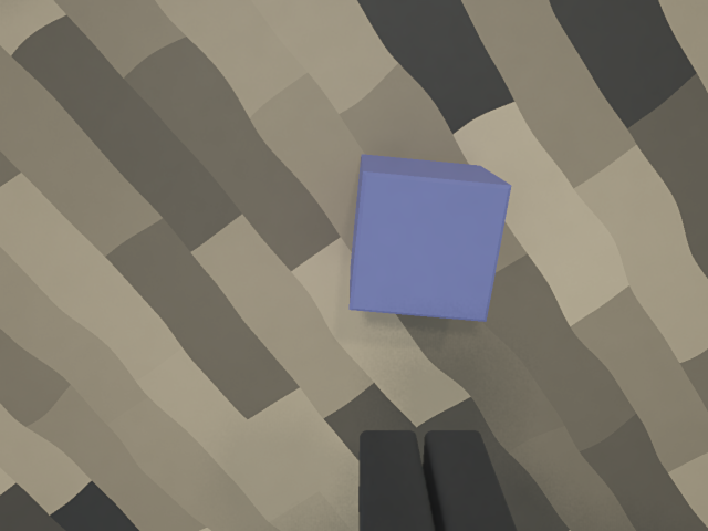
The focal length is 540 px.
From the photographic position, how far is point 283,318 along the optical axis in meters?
0.165

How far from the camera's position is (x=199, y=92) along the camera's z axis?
0.473ft

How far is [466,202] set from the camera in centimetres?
12.0

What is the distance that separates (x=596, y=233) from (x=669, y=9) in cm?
6.0

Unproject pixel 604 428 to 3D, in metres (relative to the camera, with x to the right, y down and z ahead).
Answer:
(0.082, 0.053, 0.177)

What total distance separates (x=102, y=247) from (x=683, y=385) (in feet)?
0.601

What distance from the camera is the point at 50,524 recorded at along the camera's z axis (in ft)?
0.622

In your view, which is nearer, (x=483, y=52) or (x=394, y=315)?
(x=483, y=52)

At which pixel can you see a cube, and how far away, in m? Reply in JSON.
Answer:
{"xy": [426, 238], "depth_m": 0.123}

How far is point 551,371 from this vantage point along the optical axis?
0.559 ft

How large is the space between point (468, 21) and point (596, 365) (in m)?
0.109

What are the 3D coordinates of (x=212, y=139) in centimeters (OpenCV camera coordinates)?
(-3.8, -3.4, 14.8)

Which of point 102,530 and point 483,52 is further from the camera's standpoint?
point 102,530

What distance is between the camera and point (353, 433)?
178mm

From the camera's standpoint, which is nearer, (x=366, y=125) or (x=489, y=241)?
(x=489, y=241)

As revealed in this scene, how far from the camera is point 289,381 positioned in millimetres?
172

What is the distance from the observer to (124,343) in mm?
167

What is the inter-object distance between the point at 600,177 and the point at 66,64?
14.7cm
